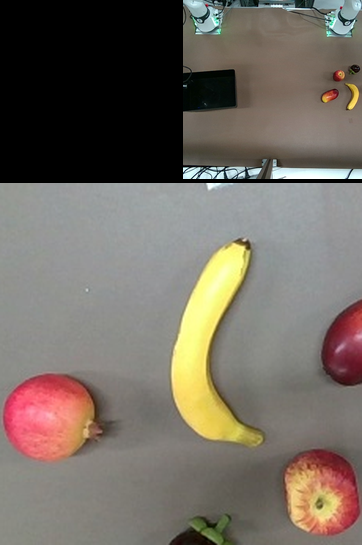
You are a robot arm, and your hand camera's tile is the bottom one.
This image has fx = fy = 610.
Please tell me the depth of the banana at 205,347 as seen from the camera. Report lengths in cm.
54.4
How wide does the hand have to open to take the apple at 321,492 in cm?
6.4
